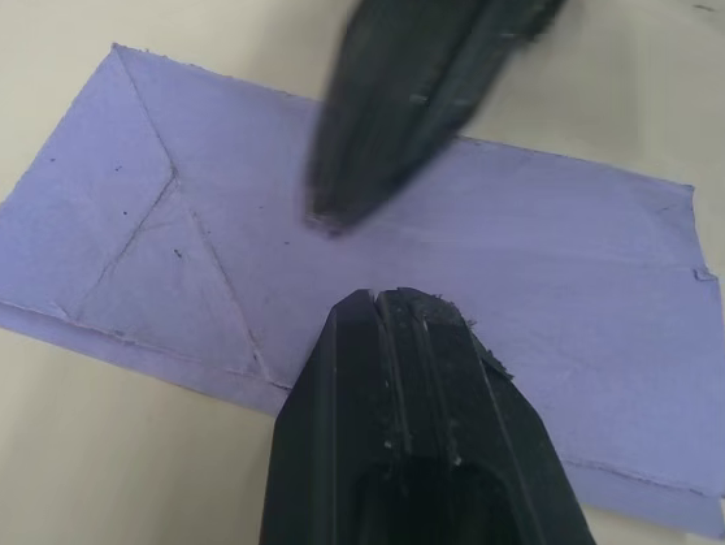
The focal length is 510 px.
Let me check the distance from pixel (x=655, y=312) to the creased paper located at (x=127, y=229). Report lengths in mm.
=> 105 mm
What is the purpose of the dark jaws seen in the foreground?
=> They are normally used for grasping and holding objects.
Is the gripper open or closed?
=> It is open.
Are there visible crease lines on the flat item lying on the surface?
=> Yes, there are.
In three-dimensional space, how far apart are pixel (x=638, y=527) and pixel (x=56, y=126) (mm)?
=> 136 mm
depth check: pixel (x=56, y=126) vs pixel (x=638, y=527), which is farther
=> pixel (x=56, y=126)
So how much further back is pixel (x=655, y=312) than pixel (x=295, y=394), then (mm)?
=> 27 mm
